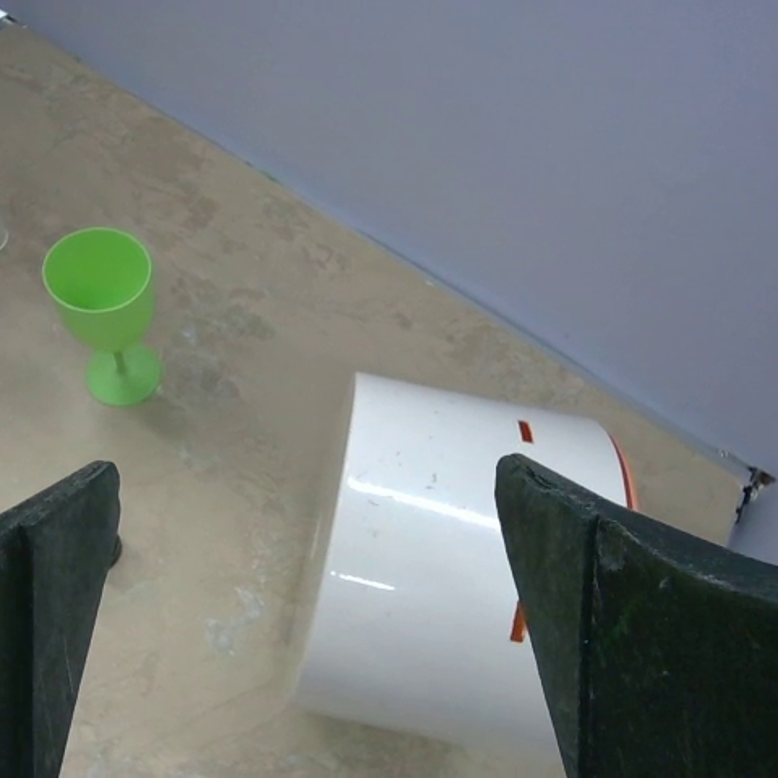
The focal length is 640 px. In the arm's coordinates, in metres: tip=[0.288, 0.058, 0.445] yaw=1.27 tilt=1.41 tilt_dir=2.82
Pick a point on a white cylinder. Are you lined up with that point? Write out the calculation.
White cylinder: pixel (412, 639)
Going straight down, the gripper lands at: (241, 675)
Error right in the picture ≈ 0.083 m
Error up in the picture ≈ -0.005 m (as if seen from straight overhead; perspective puts the point's pixel above the landing spot)
Picture right, in the arm's axes = (cos(yaw), sin(yaw)) = (cos(1.27), sin(1.27)) = (0.296, 0.955)
Picture up, in the arm's axes = (-sin(yaw), cos(yaw)) = (-0.955, 0.296)
Move = error right × picture right + error up × picture up = 0.083 × (0.296, 0.955) + (-0.005) × (-0.955, 0.296) = (0.029, 0.078) m
Goal = tip + move = (0.288, 0.058) + (0.029, 0.078) = (0.317, 0.136) m
Distance to move = √(0.029² + 0.078²) = 0.083 m
Lined up (within 0.02 m)? 0.083 ≥ 0.02, so no
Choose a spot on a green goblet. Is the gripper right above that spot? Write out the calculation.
Green goblet: pixel (98, 271)
Going straight down, the gripper lands at: (241, 675)
Error right in the picture ≈ -0.143 m
Error up in the picture ≈ 0.301 m
Picture right, in the arm's axes = (cos(yaw), sin(yaw)) = (cos(1.27), sin(1.27)) = (0.296, 0.955)
Picture up, in the arm's axes = (-sin(yaw), cos(yaw)) = (-0.955, 0.296)
Move = error right × picture right + error up × picture up = -0.143 × (0.296, 0.955) + 0.301 × (-0.955, 0.296) = (-0.330, -0.047) m
Goal = tip + move = (0.288, 0.058) + (-0.330, -0.047) = (-0.042, 0.011) m
Distance to move = √((-0.330)² + (-0.047)²) = 0.333 m
Lined up (within 0.02 m)? 0.333 ≥ 0.02, so no
